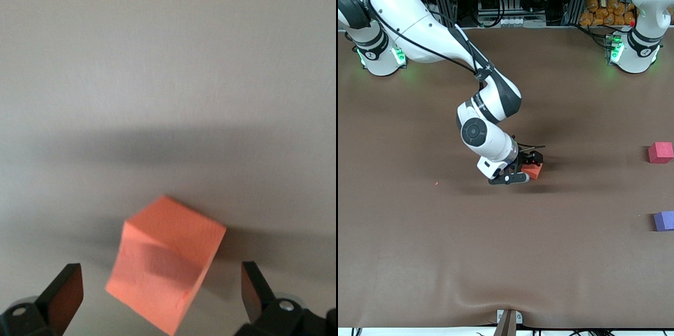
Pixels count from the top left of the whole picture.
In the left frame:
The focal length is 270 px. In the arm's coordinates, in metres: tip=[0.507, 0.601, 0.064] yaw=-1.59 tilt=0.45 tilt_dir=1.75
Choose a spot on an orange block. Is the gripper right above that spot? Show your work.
Orange block: at (164, 272)
Spot straight below the gripper: (167, 262)
Gap right in the picture ≈ -0.002 m
Gap up in the picture ≈ -0.007 m
Picture right, in the arm's axes = (cos(yaw), sin(yaw)) = (cos(-1.59), sin(-1.59)) = (-0.019, -1.000)
Picture up, in the arm's axes = (-sin(yaw), cos(yaw)) = (1.000, -0.019)
Move = gap right * picture right + gap up * picture up = -0.002 * (-0.019, -1.000) + (-0.007) * (1.000, -0.019) = (-0.007, 0.002) m
New position = tip + move = (0.507, 0.601) + (-0.007, 0.002) = (0.500, 0.603) m
Distance to move = sqrt((-0.007)^2 + 0.002^2) = 0.007 m
Lined up (within 0.02 m)? 0.007 < 0.02, so yes
